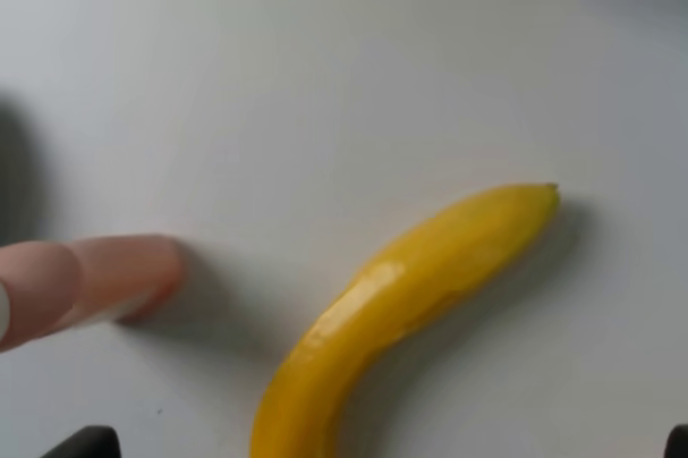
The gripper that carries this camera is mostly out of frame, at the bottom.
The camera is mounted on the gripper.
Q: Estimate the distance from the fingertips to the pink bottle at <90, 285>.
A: ~0.160 m.
